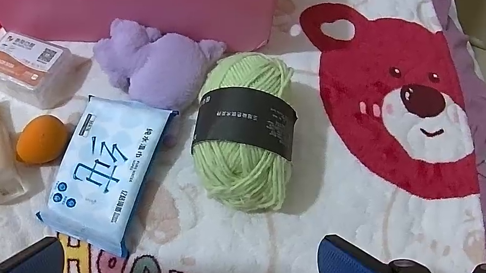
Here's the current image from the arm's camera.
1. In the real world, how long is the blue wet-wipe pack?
0.12 m
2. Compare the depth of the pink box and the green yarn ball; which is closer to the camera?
the green yarn ball
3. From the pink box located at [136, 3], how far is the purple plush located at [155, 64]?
0.06 m
